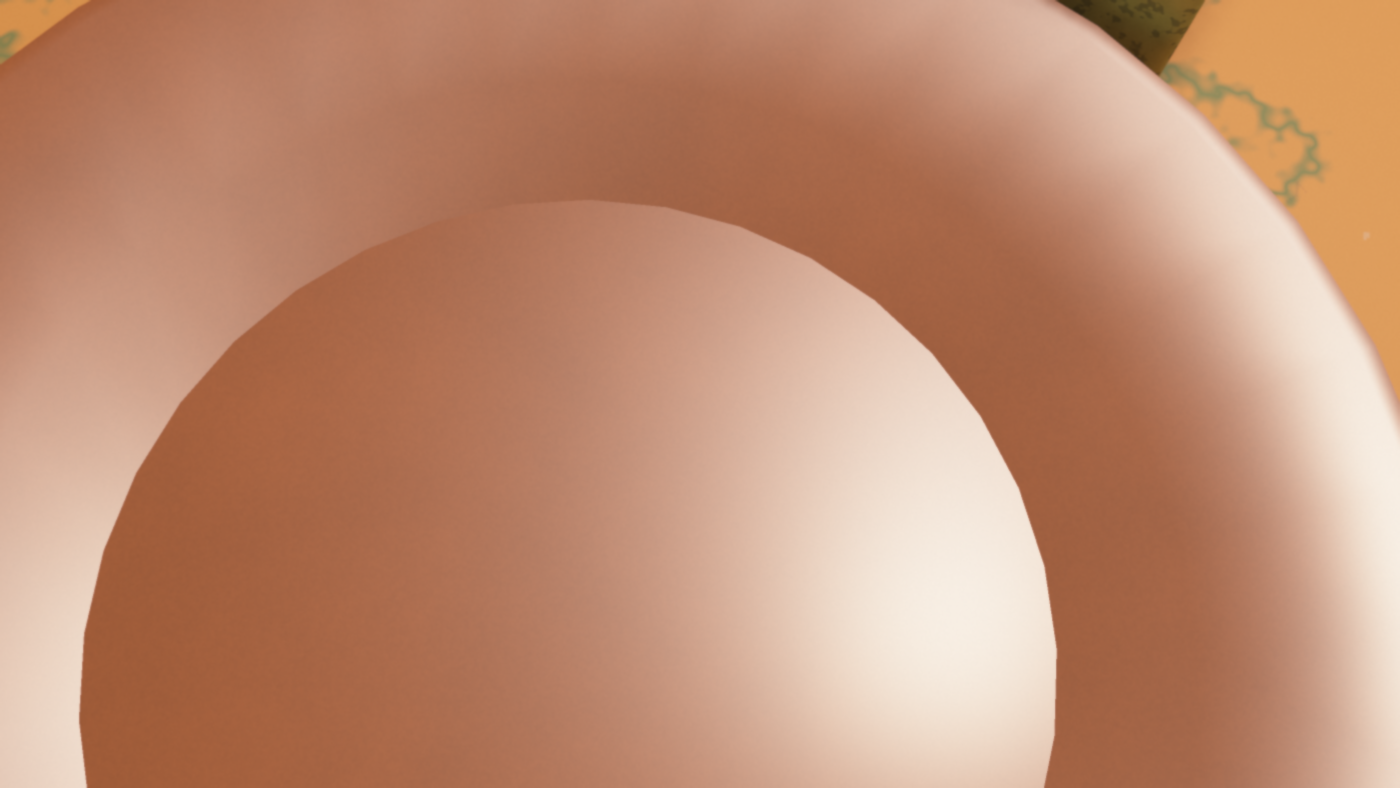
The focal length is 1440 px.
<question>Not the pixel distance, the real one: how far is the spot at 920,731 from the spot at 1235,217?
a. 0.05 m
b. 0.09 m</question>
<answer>b.</answer>
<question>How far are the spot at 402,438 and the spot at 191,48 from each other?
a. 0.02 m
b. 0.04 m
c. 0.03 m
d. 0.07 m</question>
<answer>d.</answer>
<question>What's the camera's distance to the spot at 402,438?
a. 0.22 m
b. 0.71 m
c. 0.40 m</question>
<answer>a.</answer>
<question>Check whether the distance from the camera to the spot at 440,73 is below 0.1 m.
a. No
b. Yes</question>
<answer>a.</answer>
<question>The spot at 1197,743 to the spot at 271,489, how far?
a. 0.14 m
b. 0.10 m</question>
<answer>a.</answer>
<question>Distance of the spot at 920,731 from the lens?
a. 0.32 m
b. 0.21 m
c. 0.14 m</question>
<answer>b.</answer>
